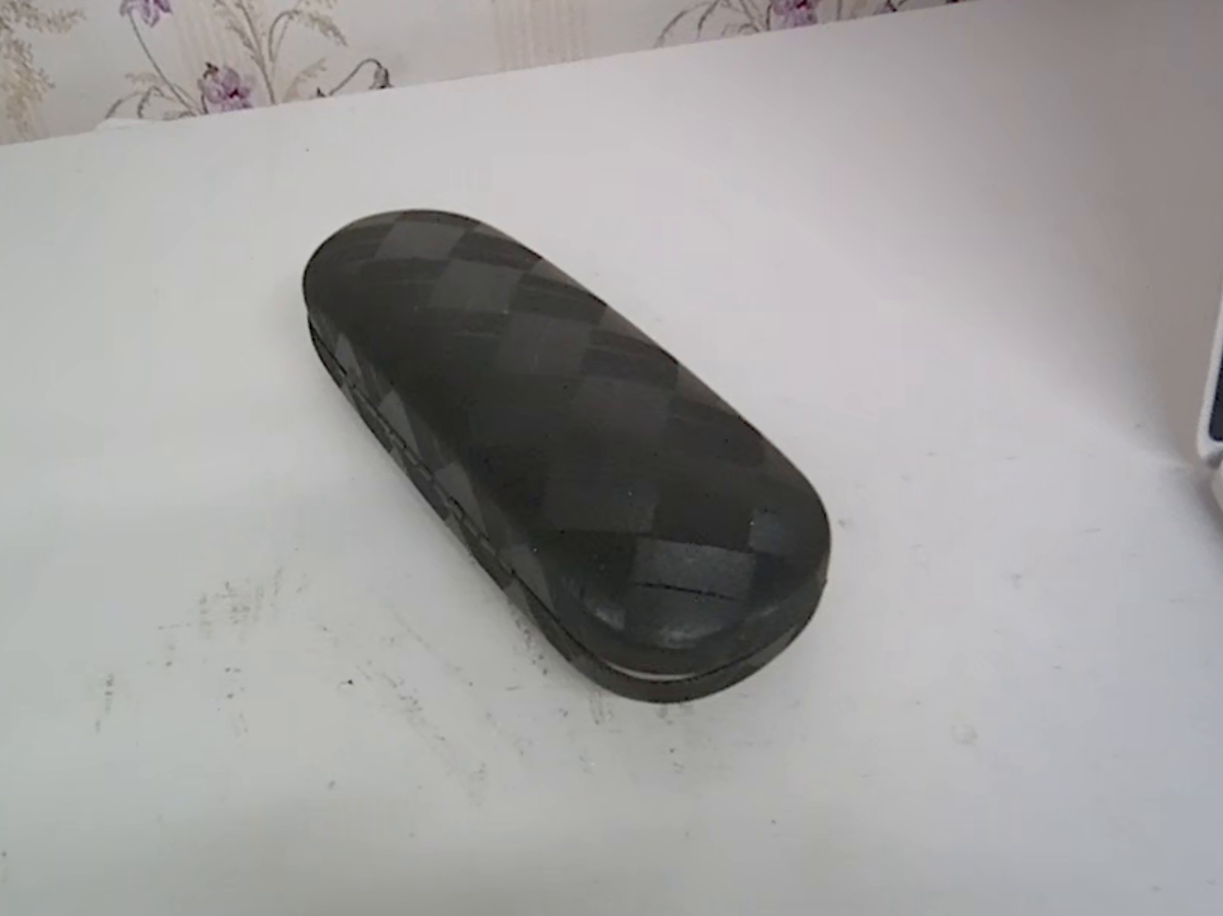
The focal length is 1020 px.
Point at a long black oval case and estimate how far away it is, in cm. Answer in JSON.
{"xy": [645, 525], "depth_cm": 19.3}
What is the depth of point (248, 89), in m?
0.41
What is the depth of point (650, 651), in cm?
18.3
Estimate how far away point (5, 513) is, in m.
0.27
